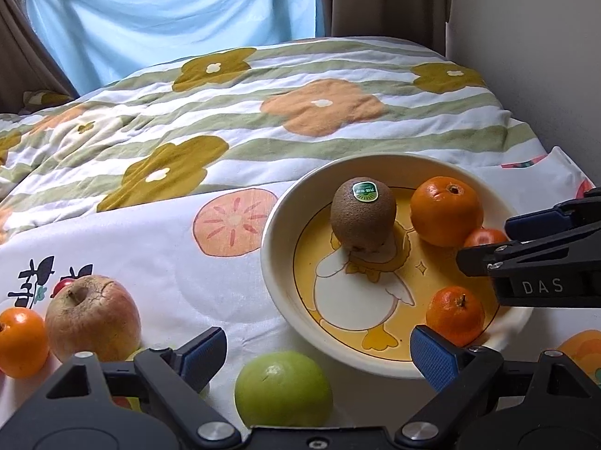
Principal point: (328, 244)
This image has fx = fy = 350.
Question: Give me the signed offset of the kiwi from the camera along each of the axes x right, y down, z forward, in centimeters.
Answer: 3.0, -2.1, 23.9

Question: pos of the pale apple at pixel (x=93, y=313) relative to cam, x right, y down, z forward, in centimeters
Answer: -13.8, 3.7, 17.8

